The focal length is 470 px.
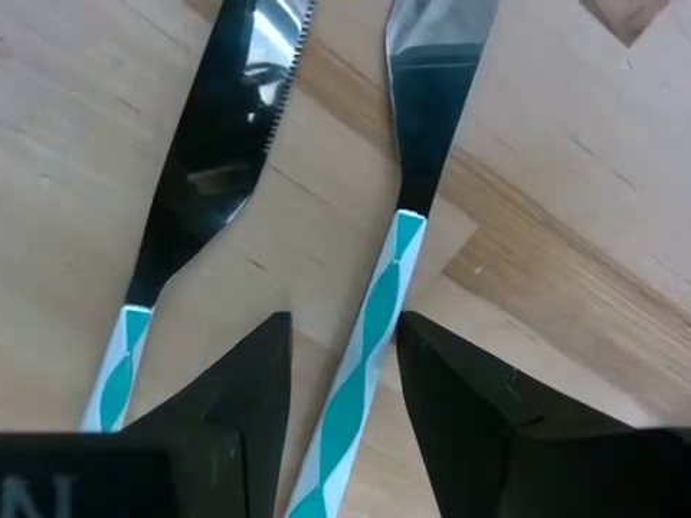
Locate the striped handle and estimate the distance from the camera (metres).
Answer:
(389, 294), 0.107 metres

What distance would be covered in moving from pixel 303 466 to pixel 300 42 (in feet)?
0.34

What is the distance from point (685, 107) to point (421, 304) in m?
0.07

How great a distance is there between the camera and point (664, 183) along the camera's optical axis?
10.8 centimetres

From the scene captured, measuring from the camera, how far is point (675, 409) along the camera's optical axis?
13.0 centimetres

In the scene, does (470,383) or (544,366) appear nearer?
(470,383)

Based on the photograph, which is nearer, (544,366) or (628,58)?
(628,58)

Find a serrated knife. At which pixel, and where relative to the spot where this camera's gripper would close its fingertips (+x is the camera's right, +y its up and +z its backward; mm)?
(206, 158), offset (-30, 38, 16)

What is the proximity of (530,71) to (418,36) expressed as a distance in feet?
0.08

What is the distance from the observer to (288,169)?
0.10 metres

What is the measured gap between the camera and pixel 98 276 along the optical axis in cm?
10.2

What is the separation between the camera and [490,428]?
0.225 ft

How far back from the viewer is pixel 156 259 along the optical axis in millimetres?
98

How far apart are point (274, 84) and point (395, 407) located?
0.274 feet

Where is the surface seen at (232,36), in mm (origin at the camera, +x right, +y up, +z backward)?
(-22, 42, -87)

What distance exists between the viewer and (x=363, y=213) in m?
0.10

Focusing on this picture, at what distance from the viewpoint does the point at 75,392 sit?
0.11m

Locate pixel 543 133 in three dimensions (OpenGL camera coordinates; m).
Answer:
(0.041, 0.026, -0.101)
